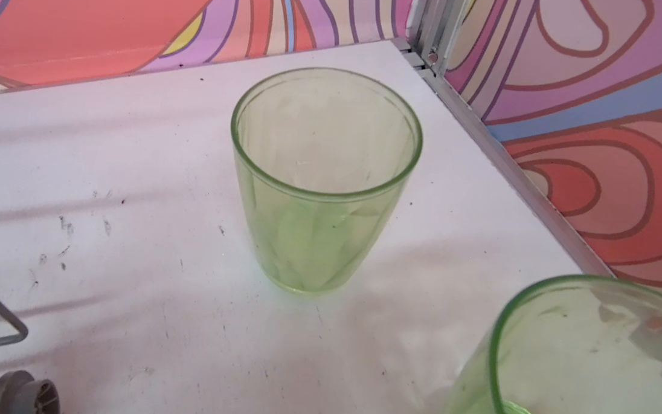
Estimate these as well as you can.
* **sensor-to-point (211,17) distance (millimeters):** 374
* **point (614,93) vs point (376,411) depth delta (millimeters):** 117
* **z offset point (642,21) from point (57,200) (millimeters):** 47
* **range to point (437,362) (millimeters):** 220
